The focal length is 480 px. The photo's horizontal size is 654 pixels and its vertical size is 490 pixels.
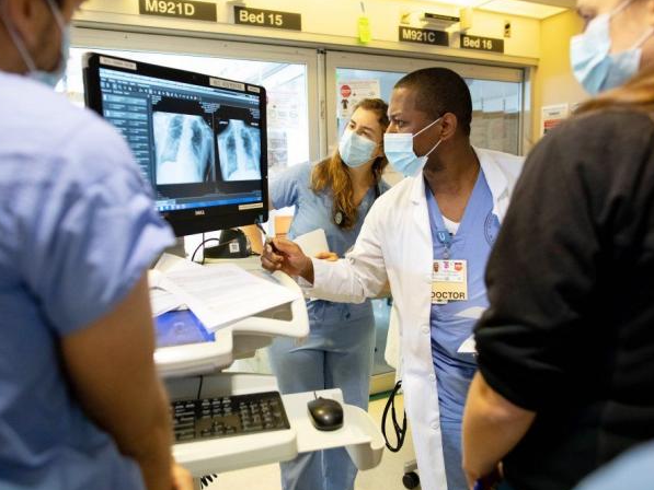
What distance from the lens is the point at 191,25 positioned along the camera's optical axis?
226cm

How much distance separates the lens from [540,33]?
3.37 m

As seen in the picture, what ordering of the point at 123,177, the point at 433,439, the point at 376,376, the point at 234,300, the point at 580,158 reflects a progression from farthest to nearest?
the point at 376,376 → the point at 433,439 → the point at 234,300 → the point at 580,158 → the point at 123,177

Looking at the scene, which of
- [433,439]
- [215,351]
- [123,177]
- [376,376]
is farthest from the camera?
[376,376]

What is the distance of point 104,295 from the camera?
411 millimetres

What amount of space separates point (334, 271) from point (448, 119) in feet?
2.02

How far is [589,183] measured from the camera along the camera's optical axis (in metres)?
0.52

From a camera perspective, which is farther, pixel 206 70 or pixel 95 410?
pixel 206 70

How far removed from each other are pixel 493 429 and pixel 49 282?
57 cm

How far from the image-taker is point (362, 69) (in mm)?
2845

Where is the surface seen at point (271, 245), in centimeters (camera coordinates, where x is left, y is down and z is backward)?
(16, 0, -137)

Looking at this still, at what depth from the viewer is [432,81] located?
5.16 ft

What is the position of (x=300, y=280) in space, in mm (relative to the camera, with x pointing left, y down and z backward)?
(84, 114, -1529)

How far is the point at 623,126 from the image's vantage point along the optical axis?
51 cm

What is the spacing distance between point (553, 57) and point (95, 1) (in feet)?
9.42

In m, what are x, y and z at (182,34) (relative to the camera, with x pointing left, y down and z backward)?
(0.70, -1.02, -2.31)

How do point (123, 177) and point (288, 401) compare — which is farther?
point (288, 401)

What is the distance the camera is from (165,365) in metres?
0.73

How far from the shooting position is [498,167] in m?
1.50

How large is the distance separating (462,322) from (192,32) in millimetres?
1866

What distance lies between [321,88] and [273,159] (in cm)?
49

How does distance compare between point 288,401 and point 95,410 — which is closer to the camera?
point 95,410

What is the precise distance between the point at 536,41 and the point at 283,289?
127 inches
